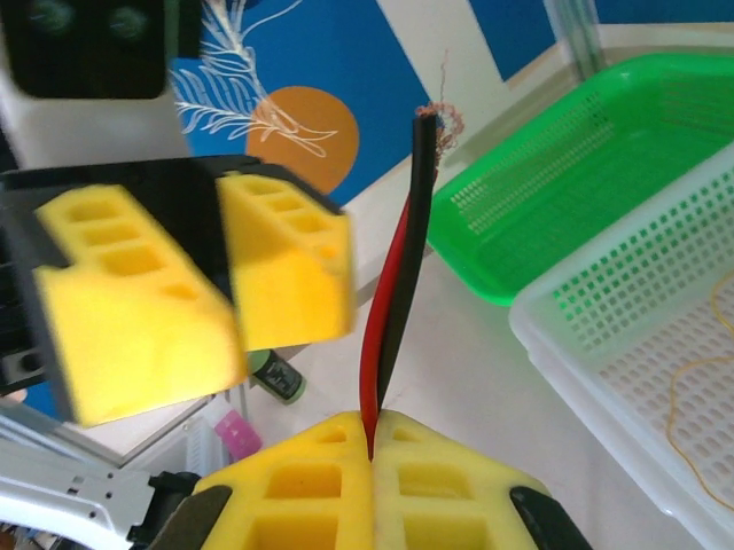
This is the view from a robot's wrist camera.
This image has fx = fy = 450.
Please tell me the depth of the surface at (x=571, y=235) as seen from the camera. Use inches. 22.1 in
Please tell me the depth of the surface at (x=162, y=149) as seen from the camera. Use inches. 5.8 in
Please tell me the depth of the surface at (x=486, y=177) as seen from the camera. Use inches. 24.1 in
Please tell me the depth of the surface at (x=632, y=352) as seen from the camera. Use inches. 16.5 in
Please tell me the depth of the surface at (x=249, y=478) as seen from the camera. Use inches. 2.6 in
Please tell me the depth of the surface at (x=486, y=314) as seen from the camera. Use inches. 22.0 in
